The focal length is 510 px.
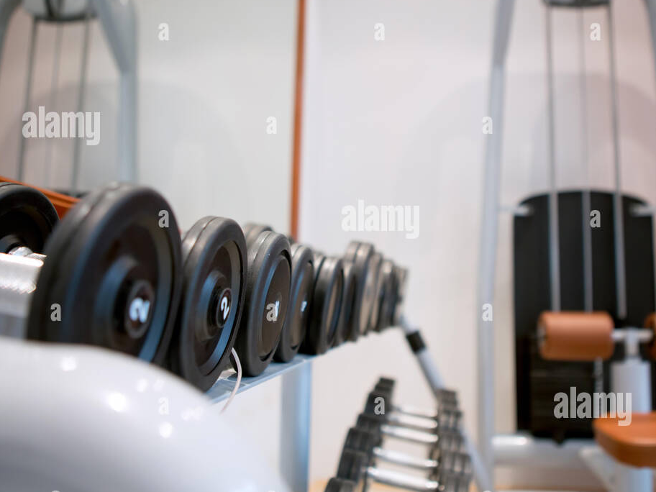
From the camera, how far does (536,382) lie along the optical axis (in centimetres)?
196

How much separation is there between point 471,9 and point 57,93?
2291 mm

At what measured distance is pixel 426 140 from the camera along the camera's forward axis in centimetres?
259

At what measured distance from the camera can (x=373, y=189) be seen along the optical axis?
2.60 meters

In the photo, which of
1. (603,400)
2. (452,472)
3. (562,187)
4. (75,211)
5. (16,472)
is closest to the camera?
(16,472)

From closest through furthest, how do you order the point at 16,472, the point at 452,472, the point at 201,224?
the point at 16,472 → the point at 201,224 → the point at 452,472

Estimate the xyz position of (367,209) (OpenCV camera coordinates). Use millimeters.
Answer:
(210, -185, 2614)

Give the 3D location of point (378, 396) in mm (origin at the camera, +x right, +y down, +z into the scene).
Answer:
(139, 407, 1365)

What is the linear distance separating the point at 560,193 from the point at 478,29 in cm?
104

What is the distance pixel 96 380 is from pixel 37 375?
25 millimetres

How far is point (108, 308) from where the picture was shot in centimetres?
36

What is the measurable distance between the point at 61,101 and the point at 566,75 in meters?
2.33

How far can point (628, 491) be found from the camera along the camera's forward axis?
142 centimetres

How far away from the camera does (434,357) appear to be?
2.42 m

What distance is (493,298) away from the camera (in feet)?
7.46

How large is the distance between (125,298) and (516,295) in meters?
1.95

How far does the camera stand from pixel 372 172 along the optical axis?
2615 millimetres

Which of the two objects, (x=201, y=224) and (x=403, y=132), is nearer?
(x=201, y=224)

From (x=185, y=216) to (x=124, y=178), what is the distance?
24cm

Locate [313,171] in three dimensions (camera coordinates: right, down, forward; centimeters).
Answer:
(-7, -36, 250)

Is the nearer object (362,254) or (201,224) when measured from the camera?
(201,224)

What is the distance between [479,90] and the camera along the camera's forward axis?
2.58m
